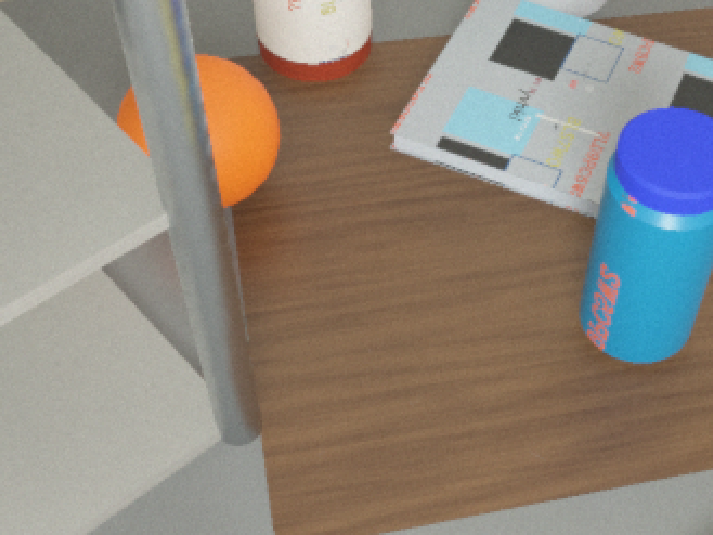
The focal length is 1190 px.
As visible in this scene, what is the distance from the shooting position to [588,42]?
729 millimetres

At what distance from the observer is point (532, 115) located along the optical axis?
2.268ft

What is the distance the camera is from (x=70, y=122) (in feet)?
1.574

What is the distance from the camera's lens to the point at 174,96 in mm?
399

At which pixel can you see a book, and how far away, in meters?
(571, 105), 0.696 meters

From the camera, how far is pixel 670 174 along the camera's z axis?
1.646 ft

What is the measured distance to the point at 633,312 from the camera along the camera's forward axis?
1.845 feet

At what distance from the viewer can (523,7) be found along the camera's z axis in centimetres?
74.9

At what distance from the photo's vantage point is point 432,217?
0.664 meters
